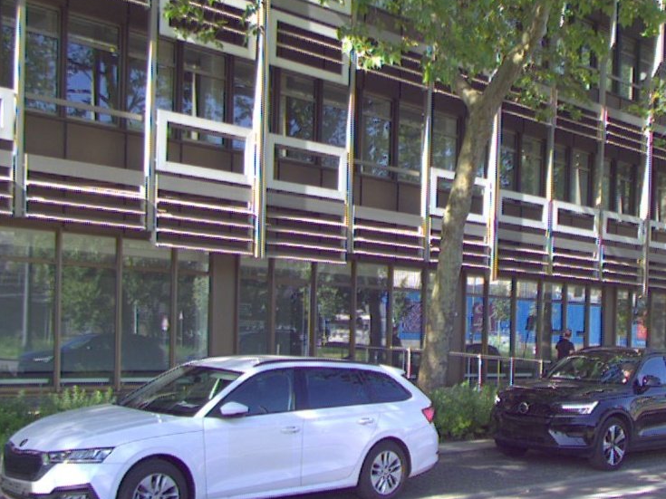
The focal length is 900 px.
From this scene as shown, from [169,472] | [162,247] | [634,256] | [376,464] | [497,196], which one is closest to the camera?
[169,472]

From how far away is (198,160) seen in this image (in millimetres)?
19130

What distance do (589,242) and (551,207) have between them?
202 cm

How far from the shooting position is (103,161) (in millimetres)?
17755

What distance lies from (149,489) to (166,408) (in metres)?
0.79

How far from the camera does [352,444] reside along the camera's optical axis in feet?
29.1

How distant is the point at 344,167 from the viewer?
20.3 m

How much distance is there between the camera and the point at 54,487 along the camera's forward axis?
23.8ft

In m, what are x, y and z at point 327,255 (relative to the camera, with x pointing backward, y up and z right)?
(-19.98, -0.14, -0.12)

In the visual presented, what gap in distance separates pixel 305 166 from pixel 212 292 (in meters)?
3.71

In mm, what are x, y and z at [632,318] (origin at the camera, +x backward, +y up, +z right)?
(-29901, -2225, 10027)

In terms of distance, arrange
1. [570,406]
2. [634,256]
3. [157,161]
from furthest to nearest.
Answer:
1. [634,256]
2. [157,161]
3. [570,406]

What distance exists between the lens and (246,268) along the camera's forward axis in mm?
22631

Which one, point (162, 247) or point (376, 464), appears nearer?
point (376, 464)

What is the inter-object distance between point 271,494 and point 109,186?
10.6m

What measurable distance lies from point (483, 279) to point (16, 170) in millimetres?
14307

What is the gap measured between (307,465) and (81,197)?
9600mm

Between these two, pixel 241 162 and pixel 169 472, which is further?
pixel 241 162

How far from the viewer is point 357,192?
72.1ft

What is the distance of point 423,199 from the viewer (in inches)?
868

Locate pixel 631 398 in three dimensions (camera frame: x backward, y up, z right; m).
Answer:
(-11.91, -1.92, 4.02)

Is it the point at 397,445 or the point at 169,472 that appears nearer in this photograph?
the point at 169,472

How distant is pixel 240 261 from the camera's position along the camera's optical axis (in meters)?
19.8
